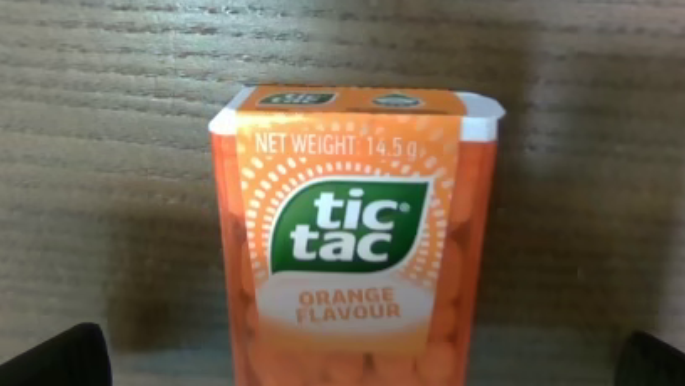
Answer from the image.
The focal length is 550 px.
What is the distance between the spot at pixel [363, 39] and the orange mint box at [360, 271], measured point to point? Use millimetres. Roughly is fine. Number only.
34
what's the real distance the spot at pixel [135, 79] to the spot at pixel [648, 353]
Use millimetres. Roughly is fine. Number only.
91
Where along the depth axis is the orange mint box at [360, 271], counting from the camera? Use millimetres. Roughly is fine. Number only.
78
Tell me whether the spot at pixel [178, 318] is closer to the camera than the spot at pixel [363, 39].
No
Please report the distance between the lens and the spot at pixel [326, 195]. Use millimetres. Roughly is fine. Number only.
73
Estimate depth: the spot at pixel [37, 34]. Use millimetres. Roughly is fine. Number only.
82
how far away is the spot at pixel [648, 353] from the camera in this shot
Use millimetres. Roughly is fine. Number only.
86
